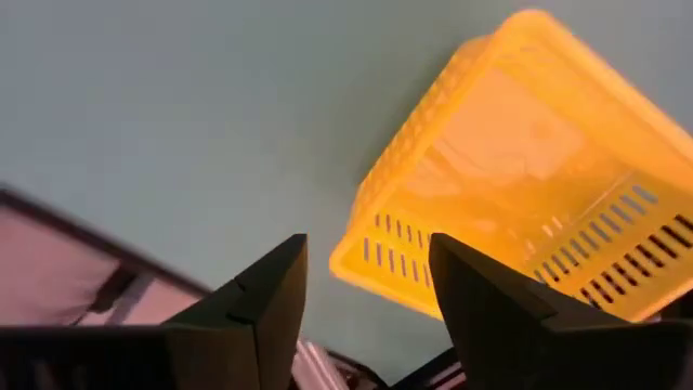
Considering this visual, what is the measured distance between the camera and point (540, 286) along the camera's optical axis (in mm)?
73

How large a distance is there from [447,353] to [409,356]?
1.22 inches

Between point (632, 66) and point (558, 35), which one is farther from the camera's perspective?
point (632, 66)

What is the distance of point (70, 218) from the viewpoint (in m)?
0.208

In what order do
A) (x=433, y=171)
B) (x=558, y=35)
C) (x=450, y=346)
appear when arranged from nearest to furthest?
(x=558, y=35) < (x=433, y=171) < (x=450, y=346)

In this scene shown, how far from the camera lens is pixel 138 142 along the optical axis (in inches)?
7.21

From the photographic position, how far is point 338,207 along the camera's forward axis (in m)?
0.208

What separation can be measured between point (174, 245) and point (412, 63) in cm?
17.7

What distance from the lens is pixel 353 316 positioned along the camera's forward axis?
0.262 m

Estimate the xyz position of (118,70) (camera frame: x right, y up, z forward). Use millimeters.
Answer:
(-106, 56, 163)

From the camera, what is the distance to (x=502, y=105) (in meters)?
0.178

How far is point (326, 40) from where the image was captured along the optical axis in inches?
6.25

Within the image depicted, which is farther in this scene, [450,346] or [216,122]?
[450,346]

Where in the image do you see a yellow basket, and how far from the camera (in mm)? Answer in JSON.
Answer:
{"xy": [509, 174], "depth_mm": 198}

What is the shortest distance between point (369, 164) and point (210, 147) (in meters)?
0.085

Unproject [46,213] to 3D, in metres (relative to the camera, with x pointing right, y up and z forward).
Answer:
(-0.177, -0.013, 0.206)

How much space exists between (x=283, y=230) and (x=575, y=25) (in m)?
0.183

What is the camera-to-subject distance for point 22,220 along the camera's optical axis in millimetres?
207
